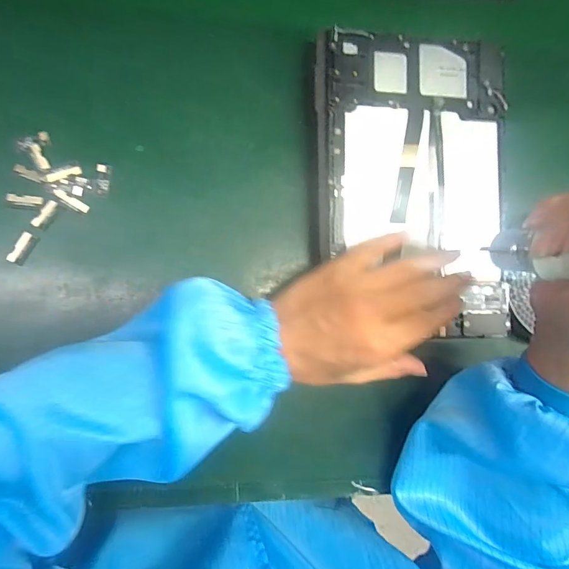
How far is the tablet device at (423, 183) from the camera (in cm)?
29.8
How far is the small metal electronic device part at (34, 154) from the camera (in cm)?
28.5
